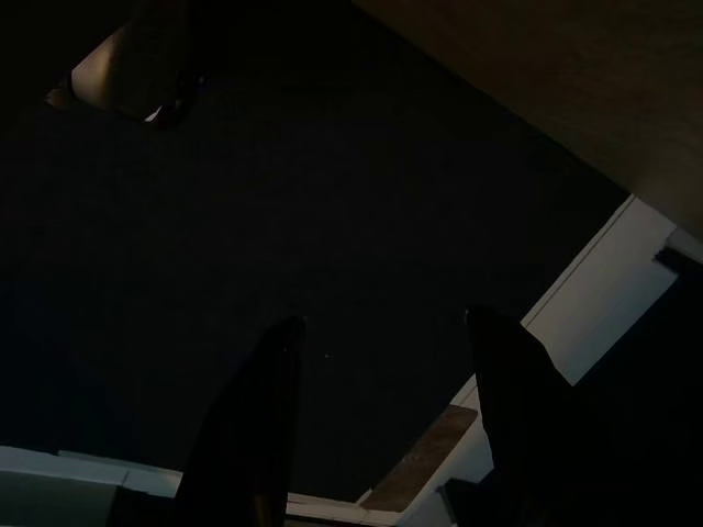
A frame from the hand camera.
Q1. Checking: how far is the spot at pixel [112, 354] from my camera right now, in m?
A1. 0.769 m

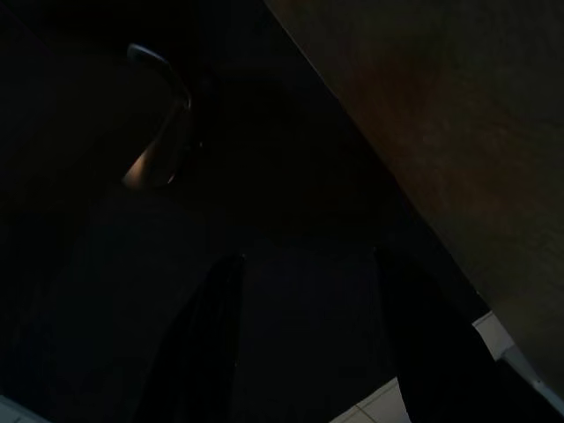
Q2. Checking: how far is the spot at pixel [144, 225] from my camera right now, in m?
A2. 0.675 m

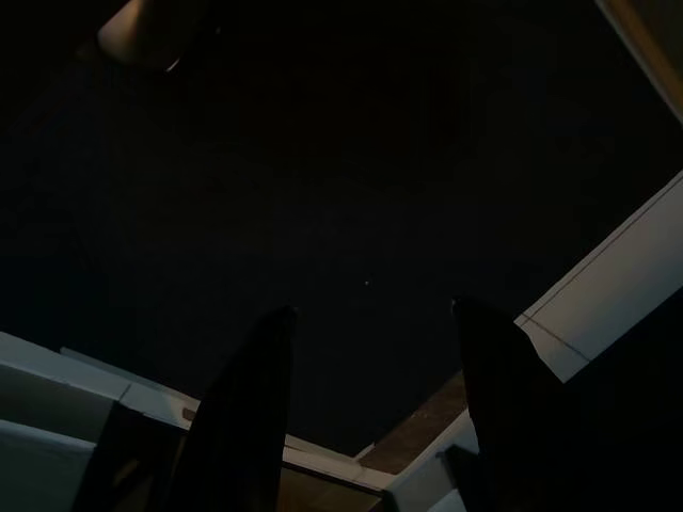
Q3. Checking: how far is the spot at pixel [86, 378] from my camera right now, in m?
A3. 0.826 m

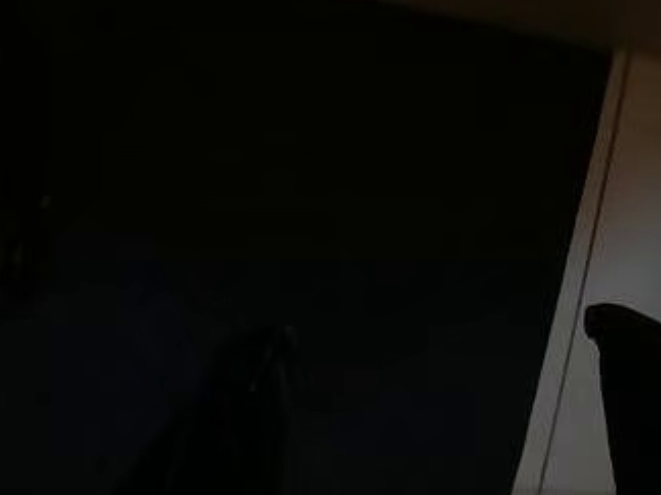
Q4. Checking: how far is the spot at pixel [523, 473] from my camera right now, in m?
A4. 0.763 m

